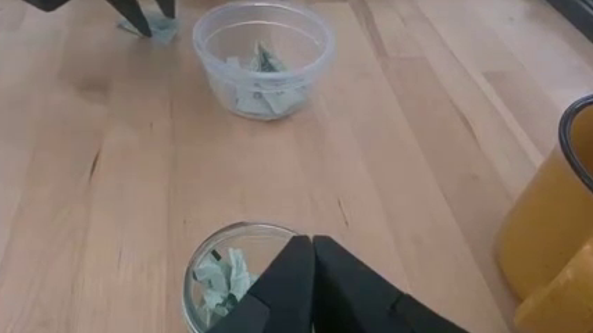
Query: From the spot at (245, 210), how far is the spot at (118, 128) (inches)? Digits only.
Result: 4.7
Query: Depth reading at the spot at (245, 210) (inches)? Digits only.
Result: 11.2
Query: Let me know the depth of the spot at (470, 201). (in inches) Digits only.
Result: 12.2
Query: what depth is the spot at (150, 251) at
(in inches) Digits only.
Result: 10.1
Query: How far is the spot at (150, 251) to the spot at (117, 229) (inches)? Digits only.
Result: 1.1
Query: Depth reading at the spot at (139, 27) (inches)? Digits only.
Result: 15.7
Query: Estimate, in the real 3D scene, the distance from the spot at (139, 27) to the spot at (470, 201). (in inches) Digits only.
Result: 12.2
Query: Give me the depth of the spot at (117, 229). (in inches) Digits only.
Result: 10.4
